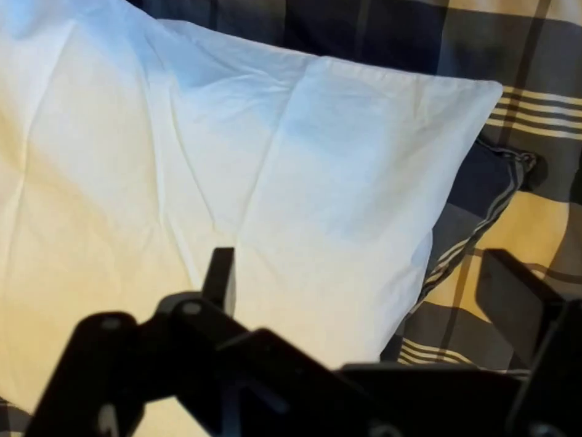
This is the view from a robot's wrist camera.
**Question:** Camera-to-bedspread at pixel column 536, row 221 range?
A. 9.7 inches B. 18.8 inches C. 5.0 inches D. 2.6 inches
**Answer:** B. 18.8 inches

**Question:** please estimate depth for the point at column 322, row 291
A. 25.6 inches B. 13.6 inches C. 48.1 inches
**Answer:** B. 13.6 inches

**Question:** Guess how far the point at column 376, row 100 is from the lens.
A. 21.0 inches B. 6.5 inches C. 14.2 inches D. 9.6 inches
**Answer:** C. 14.2 inches

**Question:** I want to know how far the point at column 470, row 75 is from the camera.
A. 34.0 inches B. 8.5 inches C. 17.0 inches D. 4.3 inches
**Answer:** C. 17.0 inches

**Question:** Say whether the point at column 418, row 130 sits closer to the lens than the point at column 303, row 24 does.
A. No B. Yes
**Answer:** B. Yes

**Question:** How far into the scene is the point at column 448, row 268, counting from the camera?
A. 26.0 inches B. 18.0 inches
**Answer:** B. 18.0 inches

